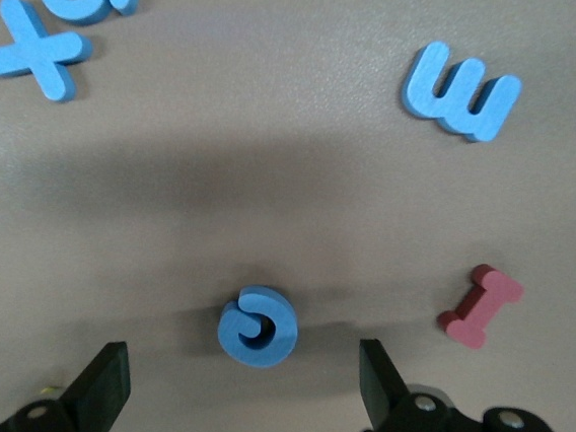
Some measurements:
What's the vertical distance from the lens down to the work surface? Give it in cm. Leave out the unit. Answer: 15.3
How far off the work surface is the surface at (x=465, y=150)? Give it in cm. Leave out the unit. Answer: 0.0
